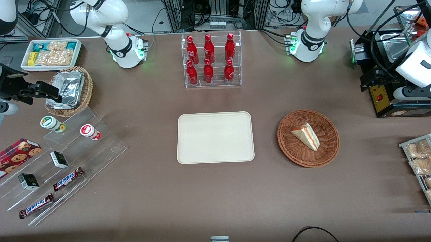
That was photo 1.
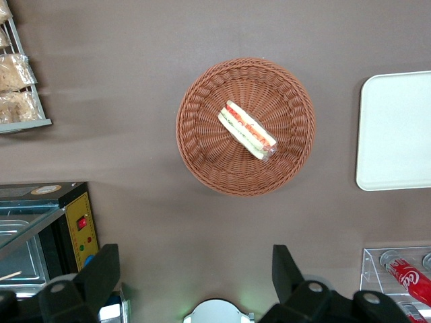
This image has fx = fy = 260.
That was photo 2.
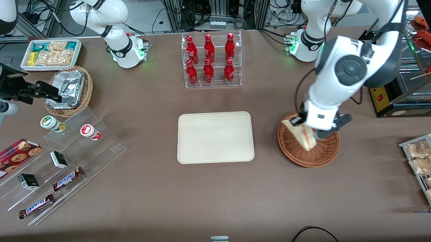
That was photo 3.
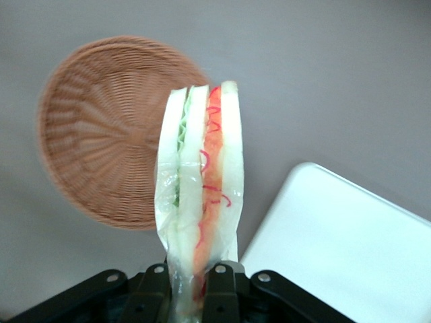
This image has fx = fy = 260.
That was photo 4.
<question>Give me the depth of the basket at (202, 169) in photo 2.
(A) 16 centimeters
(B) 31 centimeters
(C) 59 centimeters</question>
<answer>C</answer>
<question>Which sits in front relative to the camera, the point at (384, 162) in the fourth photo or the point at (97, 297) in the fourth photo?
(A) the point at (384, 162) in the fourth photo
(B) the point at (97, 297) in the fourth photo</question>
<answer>B</answer>
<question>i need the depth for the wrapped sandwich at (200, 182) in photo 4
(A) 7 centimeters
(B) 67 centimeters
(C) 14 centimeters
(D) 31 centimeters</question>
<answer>C</answer>
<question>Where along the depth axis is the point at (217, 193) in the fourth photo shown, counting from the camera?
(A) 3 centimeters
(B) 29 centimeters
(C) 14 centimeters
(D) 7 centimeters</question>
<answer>C</answer>
